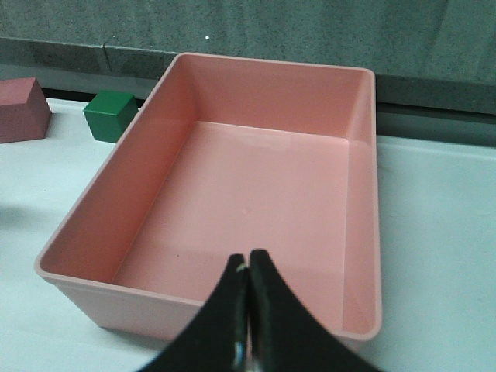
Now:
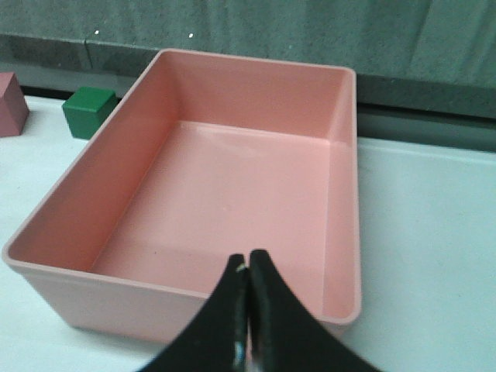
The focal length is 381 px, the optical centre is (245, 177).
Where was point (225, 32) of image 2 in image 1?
[242, 33]
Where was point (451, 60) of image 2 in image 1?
[473, 57]
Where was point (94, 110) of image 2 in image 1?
[115, 113]
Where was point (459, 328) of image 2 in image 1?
[480, 333]
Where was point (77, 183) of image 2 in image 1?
[101, 191]
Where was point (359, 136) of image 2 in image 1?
[379, 134]
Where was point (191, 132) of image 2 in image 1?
[210, 132]
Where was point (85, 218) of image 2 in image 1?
[110, 225]
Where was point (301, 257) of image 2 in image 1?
[320, 261]
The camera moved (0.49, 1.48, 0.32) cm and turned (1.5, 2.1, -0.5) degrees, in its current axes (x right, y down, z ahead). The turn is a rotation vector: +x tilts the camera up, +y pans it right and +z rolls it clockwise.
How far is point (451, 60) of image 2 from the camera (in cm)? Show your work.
Match in image 1: (473, 57)
Lens distortion: small
Without the rotation = (473, 57) rotated by (-1.5, -2.1, 0.5) degrees = (454, 72)
Parallax in y = 72 - 60 = 12 px
Pixels from centre = 72 - 177 = -105 px
Depth = (focal length · move down - pixels from centre · move ahead) / parallax = (381 · 1.48 - (-105) · 0.32) / 12 = (563.88 - (-33.6)) / 12 = 597.48 / 12 = 49.8 cm
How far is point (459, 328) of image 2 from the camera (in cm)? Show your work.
Match in image 1: (480, 333)
Lens distortion: small
Without the rotation = (480, 333) rotated by (-1.5, -2.1, 0.5) degrees = (462, 343)
Parallax in y = 343 - 328 = 15 px
Pixels from centre = 343 - 177 = 166 px
Depth = (focal length · move down - pixels from centre · move ahead) / parallax = (381 · 1.48 - 166 · 0.32) / 15 = (563.88 - 53.12) / 15 = 510.76 / 15 = 34.1 cm
